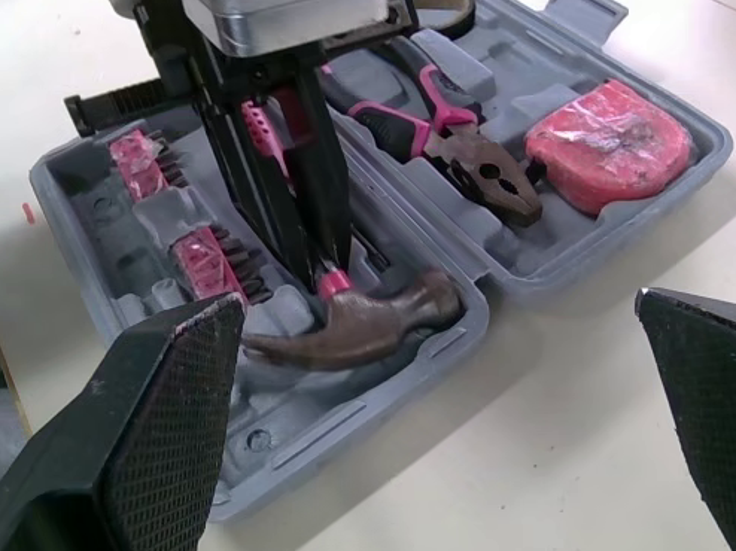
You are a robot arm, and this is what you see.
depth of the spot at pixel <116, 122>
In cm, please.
Approx. 18.5 centimeters
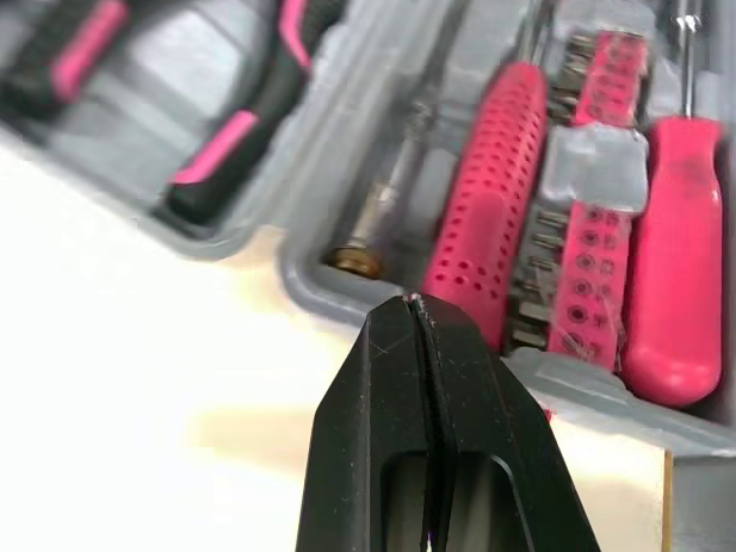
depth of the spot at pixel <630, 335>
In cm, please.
Approx. 11.3 centimeters
